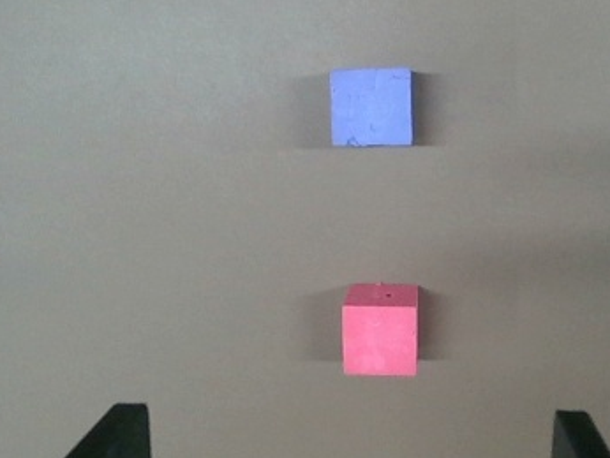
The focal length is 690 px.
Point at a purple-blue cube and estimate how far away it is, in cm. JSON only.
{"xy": [372, 99], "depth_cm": 52.4}
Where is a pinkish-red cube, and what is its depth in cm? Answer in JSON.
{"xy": [379, 310], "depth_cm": 55.1}
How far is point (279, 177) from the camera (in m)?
0.596
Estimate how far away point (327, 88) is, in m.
0.582
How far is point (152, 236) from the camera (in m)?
0.610
